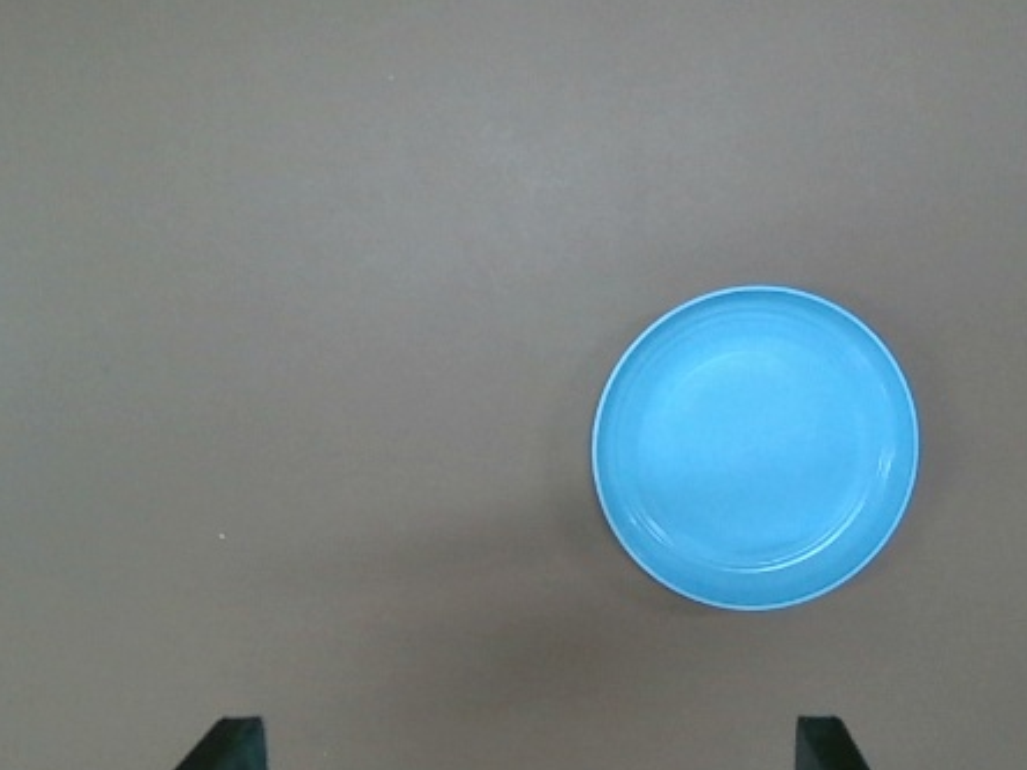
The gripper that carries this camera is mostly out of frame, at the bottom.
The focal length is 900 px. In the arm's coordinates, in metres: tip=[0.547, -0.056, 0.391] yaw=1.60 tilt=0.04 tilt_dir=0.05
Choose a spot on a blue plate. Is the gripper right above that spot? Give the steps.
Blue plate: at (755, 428)
Where the gripper would land: (573, 419)
Gap right in the picture ~ 0.113 m
Gap up in the picture ~ -0.008 m
Picture right, in the arm's axes = (cos(yaw), sin(yaw)) = (cos(1.60), sin(1.60)) = (-0.029, 1.000)
Picture up, in the arm's axes = (-sin(yaw), cos(yaw)) = (-1.000, -0.029)
Move = gap right * picture right + gap up * picture up = 0.113 * (-0.029, 1.000) + (-0.008) * (-1.000, -0.029) = (0.005, 0.113) m
New position = tip + move = (0.547, -0.056) + (0.005, 0.113) = (0.552, 0.057) m
Length of the move = sqrt(0.005**2 + 0.113**2) = 0.113 m
Lined up (within 0.02 m)? 0.113 >= 0.02, so no
